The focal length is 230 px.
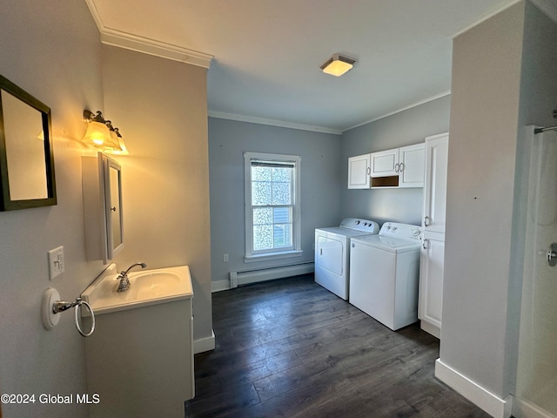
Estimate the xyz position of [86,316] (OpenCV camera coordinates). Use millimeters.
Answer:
(-1024, 573, 1233)

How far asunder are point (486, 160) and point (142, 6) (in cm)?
234

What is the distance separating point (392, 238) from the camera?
295 cm

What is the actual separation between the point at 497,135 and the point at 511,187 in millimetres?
330

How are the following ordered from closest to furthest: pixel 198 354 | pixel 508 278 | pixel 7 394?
pixel 7 394 < pixel 508 278 < pixel 198 354

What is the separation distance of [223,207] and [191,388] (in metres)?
2.29

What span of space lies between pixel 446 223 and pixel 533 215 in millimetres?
442

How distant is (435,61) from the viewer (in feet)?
6.47

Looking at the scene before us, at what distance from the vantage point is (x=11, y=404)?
2.26 ft

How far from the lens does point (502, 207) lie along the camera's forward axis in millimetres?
1394

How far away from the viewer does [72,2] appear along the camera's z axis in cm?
118

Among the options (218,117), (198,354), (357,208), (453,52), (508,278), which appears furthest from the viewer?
(357,208)

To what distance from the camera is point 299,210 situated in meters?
3.92

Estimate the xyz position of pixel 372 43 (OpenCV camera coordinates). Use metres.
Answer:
(0.71, -1.25, 1.74)

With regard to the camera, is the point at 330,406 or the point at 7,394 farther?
the point at 330,406

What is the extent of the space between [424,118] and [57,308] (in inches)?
142

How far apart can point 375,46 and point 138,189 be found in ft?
7.03

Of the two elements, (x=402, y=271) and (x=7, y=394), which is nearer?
(x=7, y=394)

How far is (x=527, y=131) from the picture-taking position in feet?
4.47

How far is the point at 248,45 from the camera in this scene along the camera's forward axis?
1777 mm

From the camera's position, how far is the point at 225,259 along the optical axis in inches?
136

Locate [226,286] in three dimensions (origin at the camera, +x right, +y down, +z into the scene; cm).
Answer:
(-77, 116, 344)

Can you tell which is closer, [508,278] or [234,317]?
[508,278]
